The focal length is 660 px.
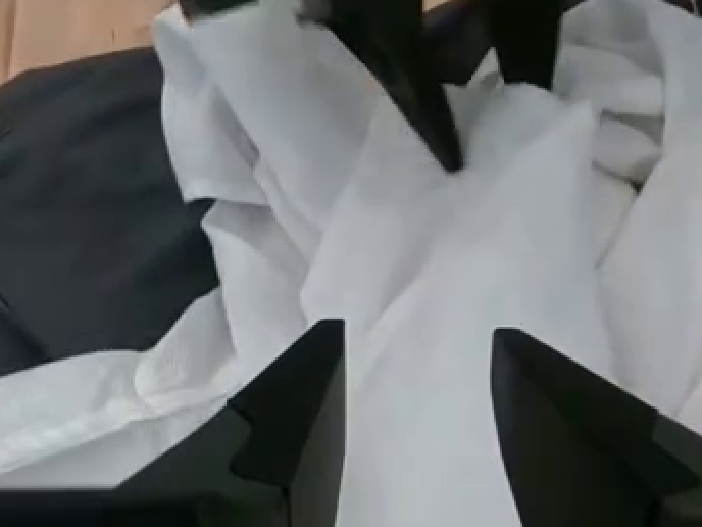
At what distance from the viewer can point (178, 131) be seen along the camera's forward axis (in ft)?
0.886

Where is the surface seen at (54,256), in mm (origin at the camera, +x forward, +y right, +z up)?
(255, -114, 3)

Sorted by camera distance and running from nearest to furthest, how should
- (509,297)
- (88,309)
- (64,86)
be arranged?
(509,297)
(88,309)
(64,86)

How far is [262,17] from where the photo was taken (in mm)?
264

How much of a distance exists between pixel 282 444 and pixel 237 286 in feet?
0.519

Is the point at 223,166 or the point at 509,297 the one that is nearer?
the point at 509,297

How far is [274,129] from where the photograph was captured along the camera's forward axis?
0.248 m

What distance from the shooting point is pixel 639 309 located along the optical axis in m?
0.210

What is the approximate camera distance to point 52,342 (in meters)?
0.220

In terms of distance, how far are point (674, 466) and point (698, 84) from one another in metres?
0.218

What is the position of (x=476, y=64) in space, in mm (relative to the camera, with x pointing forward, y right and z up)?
(325, 62, 99)

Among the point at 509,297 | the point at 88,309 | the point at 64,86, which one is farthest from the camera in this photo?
the point at 64,86

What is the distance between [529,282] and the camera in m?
0.191

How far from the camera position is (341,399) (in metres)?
0.090

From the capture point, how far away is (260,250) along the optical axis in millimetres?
225

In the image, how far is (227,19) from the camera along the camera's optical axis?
0.265 meters

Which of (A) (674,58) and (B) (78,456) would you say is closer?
(B) (78,456)

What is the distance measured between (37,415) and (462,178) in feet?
0.496

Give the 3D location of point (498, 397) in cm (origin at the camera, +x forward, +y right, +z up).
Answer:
(10.0, 2.2, -2.0)

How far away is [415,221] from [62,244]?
152 millimetres

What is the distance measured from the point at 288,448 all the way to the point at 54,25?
0.489m

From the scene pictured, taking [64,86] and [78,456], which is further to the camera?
[64,86]

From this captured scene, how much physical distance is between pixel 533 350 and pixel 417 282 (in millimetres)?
97
